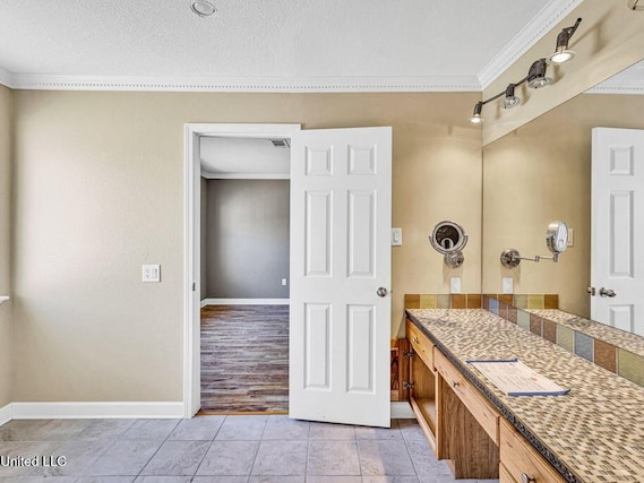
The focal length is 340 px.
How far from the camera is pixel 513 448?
1.10 meters

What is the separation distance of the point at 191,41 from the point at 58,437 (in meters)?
2.66

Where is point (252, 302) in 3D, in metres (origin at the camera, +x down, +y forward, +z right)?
(1.19, 6.62, -1.34)

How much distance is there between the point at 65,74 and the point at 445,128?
2.75 meters

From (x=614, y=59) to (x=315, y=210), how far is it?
167 centimetres

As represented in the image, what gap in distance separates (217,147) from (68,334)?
9.37ft

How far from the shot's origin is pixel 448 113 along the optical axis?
2.48 meters

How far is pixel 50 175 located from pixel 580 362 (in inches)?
133

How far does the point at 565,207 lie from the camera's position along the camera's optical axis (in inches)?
63.6

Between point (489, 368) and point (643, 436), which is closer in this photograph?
point (643, 436)

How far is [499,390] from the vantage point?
1.21 metres

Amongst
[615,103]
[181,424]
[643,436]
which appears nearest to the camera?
[643,436]

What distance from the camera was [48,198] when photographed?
8.16 feet

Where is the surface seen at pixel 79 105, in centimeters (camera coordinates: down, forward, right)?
(-98, 249, -175)

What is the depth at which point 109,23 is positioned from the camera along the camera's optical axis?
1.86 meters

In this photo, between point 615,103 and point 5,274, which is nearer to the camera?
point 615,103

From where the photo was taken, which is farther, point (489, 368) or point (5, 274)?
point (5, 274)

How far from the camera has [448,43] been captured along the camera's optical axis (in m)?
2.02

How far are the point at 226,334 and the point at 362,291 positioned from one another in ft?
9.73

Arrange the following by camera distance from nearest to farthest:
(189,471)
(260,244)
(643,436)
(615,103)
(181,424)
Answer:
(643,436) < (615,103) < (189,471) < (181,424) < (260,244)

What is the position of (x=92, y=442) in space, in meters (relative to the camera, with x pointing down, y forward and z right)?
(1.29, 2.20, -1.47)

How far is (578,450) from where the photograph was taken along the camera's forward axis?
2.90 ft

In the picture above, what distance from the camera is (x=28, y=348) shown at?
98.5 inches
